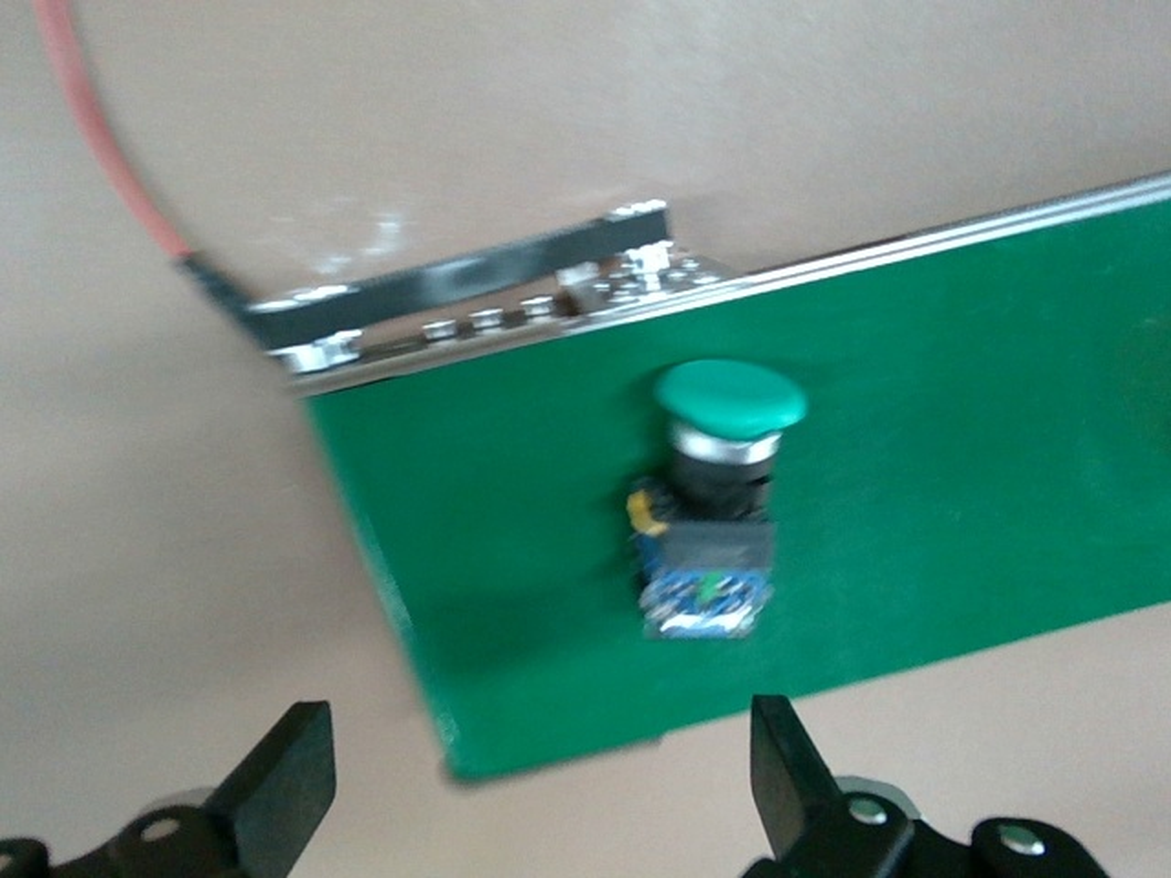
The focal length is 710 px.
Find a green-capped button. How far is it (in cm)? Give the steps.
Position in the image: (734, 401)
Endpoints: (657, 400), (805, 400)
Apparent span = 805 - 657 = 148 px
Actual span ~ 4.3 cm
Depth = focal length * actual span / apparent span = 710 * 4.3 / 148 = 20.6 cm
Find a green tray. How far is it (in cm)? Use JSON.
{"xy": [974, 502], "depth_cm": 23.3}
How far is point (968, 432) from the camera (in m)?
0.224
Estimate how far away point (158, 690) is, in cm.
30.4
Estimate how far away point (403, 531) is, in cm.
21.9
